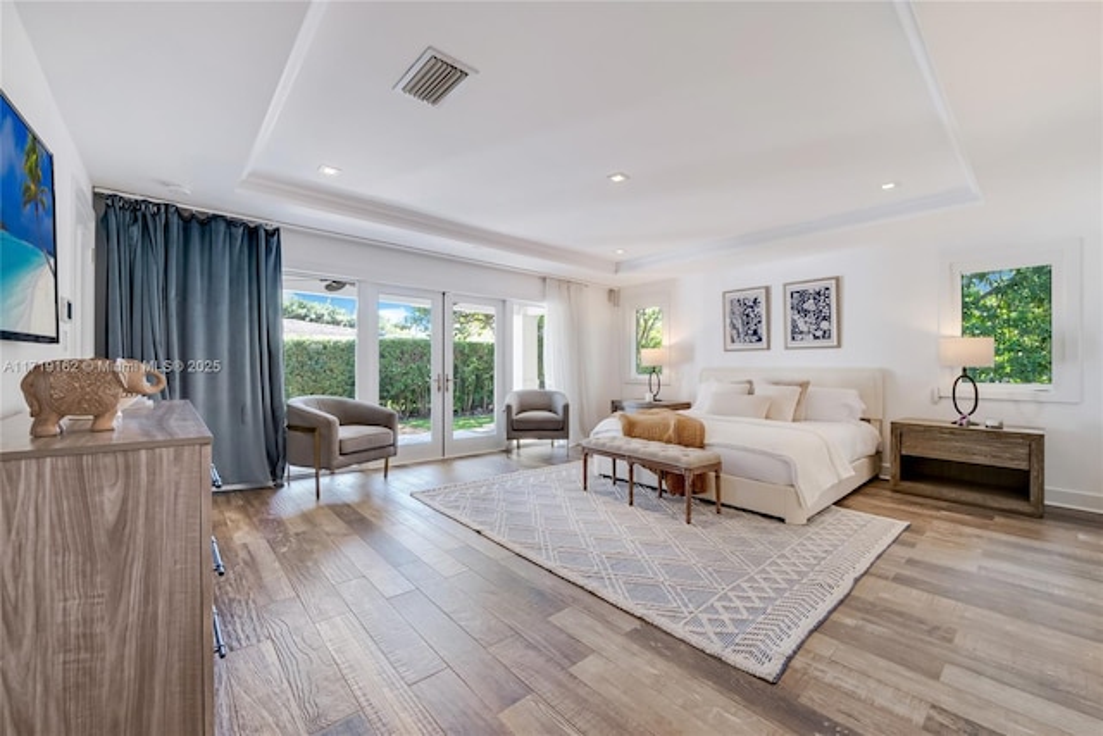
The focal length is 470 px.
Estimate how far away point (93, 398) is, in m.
1.189
